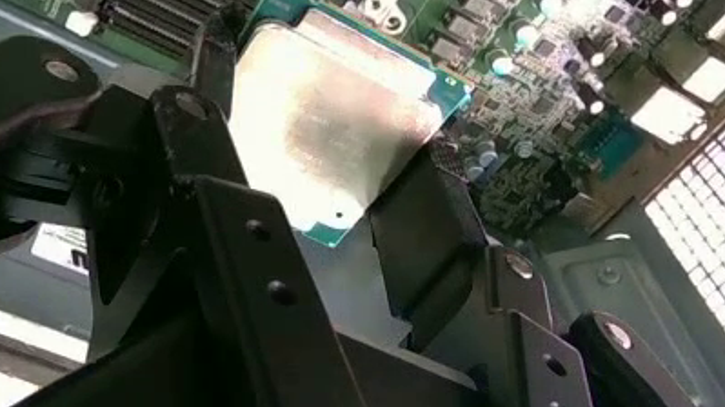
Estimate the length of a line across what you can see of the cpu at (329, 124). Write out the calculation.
True size ≈ 4.1 cm
Edges: (235, 68), (400, 168)
Size in the image = sqrt((400 - 235)^2 + (168 - 68)^2) = 193 px
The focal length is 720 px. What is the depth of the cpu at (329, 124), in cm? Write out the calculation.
Depth = focal length * true size / size in the image = 720 * 4.1 / 193 = 15.3 cm
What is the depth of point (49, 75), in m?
0.10
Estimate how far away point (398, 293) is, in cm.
13.6
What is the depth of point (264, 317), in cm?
7.6
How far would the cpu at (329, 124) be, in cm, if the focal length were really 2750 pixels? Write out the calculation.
Depth = focal length * true size / size in the image = 2750 * 4.1 / 193 = 58.4 cm
